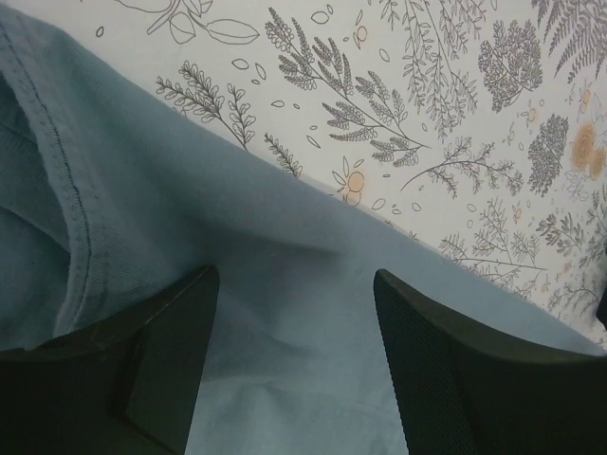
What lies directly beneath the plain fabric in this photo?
A white surface with a botanical print
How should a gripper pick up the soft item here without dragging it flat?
Pinch a raised fold, then lift gently
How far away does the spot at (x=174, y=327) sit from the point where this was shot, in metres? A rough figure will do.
0.10 meters
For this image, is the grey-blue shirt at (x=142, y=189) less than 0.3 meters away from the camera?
Yes
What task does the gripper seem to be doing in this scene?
It seems to be reaching down to grasp or handle a piece of blue-grey cloth.
